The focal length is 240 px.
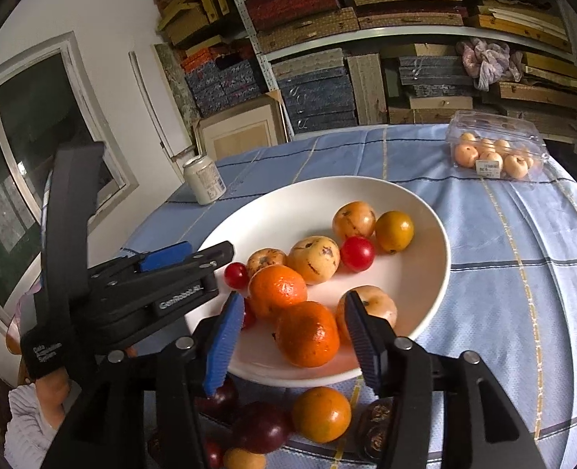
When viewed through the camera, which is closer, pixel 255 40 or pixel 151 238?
pixel 151 238

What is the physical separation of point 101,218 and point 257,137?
3.239 ft

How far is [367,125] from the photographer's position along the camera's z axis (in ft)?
3.818

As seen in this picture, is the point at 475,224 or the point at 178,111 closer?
the point at 475,224

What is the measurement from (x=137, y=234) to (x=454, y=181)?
594mm

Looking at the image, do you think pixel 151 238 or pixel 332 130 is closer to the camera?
pixel 151 238

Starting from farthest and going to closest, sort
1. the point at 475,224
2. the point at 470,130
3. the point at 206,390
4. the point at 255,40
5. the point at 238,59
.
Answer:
the point at 238,59 > the point at 255,40 > the point at 470,130 > the point at 475,224 > the point at 206,390

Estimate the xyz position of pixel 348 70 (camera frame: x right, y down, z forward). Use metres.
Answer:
(0.306, -0.847, 1.006)

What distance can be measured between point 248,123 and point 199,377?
1398 millimetres

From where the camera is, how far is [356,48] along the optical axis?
3.135 feet

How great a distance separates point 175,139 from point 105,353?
5.259ft

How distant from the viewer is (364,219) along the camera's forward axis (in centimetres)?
21.6

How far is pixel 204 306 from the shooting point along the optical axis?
218 mm

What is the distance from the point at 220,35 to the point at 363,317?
1.776 m

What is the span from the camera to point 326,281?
21.7cm

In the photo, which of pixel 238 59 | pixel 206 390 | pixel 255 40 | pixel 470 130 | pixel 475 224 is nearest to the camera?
pixel 206 390

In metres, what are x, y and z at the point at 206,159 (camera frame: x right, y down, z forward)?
(-0.156, -0.143, 0.424)

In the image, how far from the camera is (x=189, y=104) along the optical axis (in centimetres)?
140.4

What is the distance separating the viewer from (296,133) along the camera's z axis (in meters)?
1.342

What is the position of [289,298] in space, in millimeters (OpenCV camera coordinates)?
(1, 46, 170)

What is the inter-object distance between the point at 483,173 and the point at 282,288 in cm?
33.1

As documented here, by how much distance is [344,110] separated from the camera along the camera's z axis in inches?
45.58

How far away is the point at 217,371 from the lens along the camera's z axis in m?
0.074
